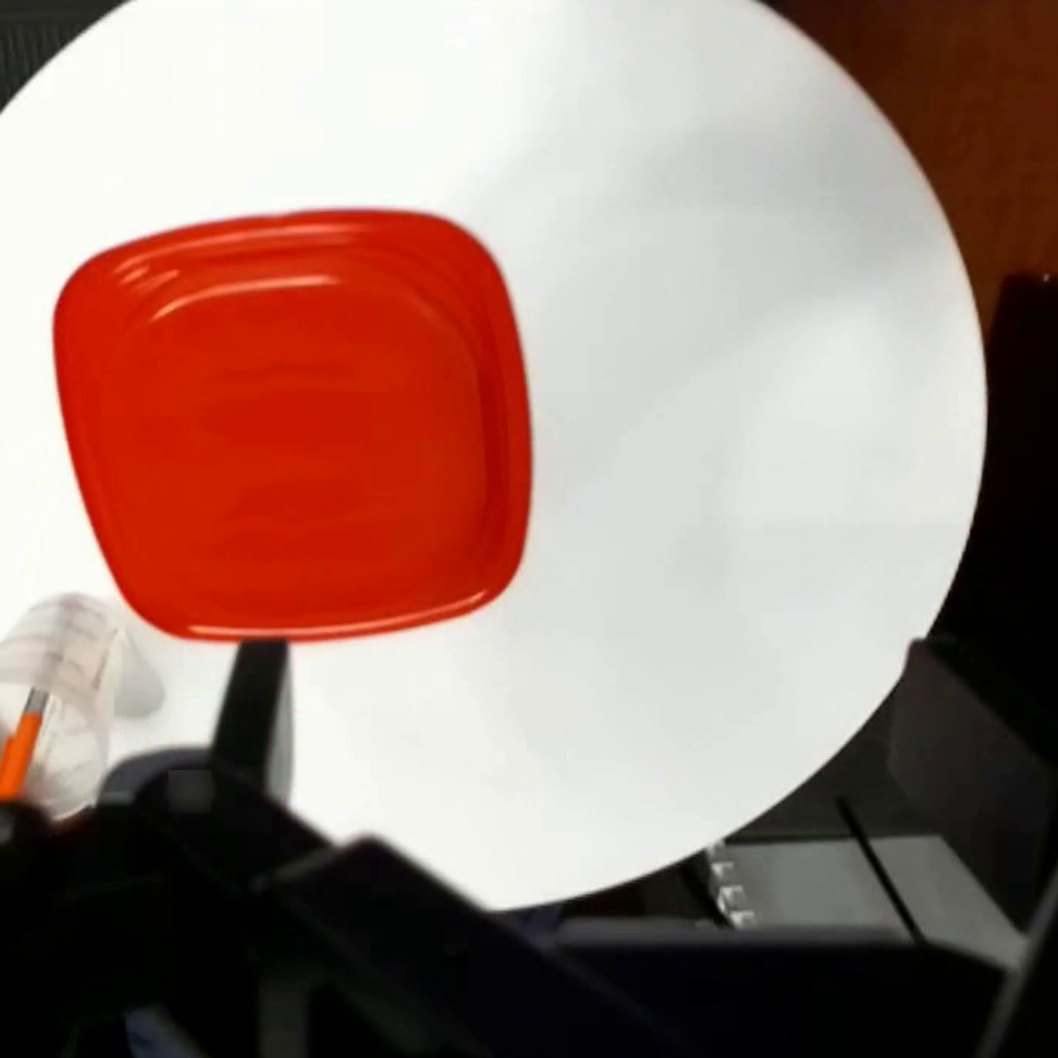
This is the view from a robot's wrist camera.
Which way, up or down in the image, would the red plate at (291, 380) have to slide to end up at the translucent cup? down
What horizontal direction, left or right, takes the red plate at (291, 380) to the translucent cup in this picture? left
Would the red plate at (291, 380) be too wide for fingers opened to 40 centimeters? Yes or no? no
